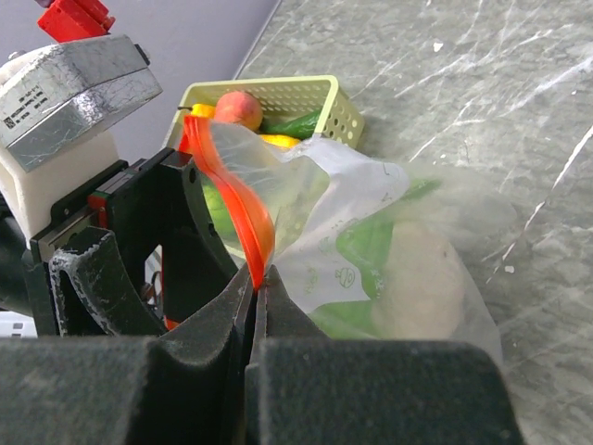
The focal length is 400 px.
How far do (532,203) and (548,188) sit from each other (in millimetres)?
17

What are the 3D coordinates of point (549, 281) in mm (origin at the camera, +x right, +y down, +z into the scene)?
(198, 46, 324)

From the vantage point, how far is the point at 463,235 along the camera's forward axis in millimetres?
374

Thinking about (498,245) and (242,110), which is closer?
(498,245)

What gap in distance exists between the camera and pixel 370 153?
0.463 metres

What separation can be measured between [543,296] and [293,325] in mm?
308

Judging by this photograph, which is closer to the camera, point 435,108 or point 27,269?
point 27,269

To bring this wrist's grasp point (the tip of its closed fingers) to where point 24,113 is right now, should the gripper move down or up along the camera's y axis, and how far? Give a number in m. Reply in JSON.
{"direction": "up", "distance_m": 0.051}

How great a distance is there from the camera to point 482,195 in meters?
0.375

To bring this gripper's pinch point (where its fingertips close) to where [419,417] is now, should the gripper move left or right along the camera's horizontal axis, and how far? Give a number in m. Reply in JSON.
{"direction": "right", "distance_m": 0.023}

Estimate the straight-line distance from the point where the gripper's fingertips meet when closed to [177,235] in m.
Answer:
0.070

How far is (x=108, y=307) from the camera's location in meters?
0.140

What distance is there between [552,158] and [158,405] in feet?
1.293

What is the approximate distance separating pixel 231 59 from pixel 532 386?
0.658 metres

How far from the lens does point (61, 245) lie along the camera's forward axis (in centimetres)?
13.7

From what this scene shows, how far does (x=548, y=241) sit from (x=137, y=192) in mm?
318

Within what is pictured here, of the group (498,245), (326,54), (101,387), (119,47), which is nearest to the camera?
(101,387)

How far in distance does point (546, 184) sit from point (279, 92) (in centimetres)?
30.0

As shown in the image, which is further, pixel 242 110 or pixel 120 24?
pixel 120 24

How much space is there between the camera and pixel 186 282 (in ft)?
0.692

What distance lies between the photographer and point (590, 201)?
324 mm

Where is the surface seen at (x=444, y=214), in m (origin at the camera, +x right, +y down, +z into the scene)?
(0.139, -0.008, 0.387)

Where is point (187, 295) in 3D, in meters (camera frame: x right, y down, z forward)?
(-0.059, 0.039, 0.214)

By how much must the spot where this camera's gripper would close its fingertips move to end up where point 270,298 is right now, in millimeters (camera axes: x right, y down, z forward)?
(7, 2, -45)

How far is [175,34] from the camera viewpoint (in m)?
0.643

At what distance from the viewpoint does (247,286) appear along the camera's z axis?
0.115m

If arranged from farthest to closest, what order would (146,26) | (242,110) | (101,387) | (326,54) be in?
1. (146,26)
2. (326,54)
3. (242,110)
4. (101,387)
